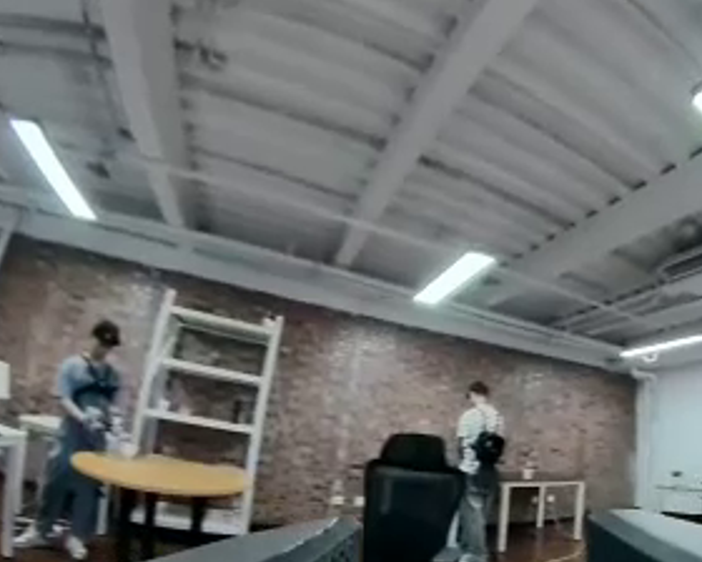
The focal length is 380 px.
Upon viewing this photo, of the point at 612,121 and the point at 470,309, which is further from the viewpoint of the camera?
the point at 470,309

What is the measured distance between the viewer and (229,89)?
7.867ft

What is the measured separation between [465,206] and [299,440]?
108.45 inches

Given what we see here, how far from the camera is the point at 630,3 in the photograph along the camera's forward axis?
3.953 ft

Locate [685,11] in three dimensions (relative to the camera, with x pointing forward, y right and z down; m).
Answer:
(1.100, 1.372, -1.314)

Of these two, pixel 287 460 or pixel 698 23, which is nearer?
pixel 698 23

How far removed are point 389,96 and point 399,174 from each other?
0.475 metres

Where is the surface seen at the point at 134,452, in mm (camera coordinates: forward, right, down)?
(2315, -1461, 1047)

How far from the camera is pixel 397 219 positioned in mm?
3444

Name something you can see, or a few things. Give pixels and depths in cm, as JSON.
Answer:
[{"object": "chair", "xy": [409, 558], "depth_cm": 141.0}]

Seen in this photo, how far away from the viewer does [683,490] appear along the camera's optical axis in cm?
229.7

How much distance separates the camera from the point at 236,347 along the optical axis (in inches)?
151.37

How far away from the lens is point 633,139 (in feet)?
6.131

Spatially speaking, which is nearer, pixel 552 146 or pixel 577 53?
pixel 577 53

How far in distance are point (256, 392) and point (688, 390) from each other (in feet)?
19.351

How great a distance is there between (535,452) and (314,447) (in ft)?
9.436

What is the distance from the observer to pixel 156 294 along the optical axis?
387.0 centimetres

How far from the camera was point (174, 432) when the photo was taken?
137.99 inches
